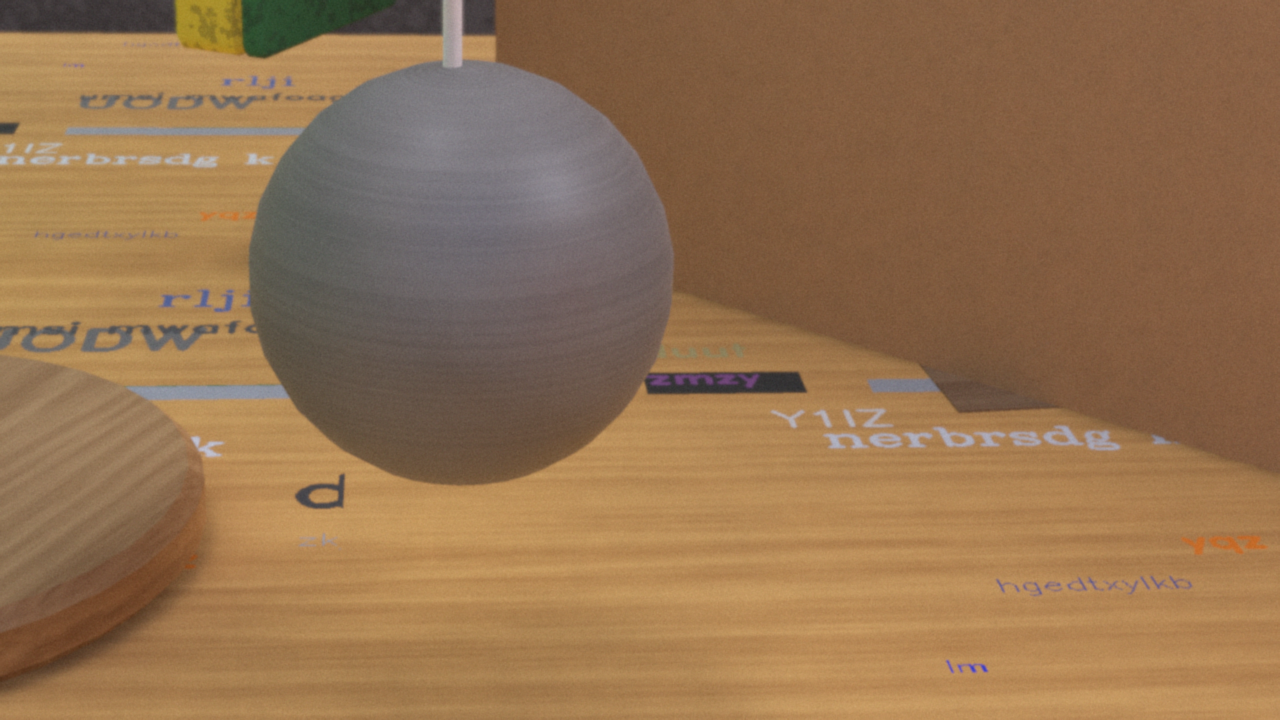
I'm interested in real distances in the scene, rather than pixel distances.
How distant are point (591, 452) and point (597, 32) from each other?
133 millimetres

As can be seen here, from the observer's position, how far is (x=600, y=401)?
0.336 metres

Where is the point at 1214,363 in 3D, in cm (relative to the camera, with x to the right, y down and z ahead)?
(12.3, 0.1, 47.5)

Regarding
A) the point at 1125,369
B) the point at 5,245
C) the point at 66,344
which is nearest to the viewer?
the point at 1125,369

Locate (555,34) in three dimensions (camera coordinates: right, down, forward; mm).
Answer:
(-22, -83, 569)

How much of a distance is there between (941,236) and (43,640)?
0.229m

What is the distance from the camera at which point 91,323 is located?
534mm

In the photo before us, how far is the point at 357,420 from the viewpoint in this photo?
0.332m

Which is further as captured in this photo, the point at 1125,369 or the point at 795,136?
the point at 795,136

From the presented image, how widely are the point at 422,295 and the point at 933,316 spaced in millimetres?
223

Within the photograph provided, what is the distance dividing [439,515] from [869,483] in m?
0.090

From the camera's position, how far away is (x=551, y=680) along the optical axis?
38.4 cm

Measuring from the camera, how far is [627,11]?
55.1 cm

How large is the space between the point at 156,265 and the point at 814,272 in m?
0.171

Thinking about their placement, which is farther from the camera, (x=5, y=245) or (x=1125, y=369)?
(x=5, y=245)

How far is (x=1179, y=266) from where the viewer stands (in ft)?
1.556

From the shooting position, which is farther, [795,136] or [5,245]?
[5,245]

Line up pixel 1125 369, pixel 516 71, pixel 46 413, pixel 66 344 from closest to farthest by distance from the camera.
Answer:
pixel 516 71 → pixel 46 413 → pixel 1125 369 → pixel 66 344

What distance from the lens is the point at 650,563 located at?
42.6 cm

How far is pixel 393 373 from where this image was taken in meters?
0.323

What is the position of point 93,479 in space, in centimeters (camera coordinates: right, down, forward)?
(-10.3, 2.3, 42.1)

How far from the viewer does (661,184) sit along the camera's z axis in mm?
560

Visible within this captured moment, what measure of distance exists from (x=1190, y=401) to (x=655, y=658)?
153mm
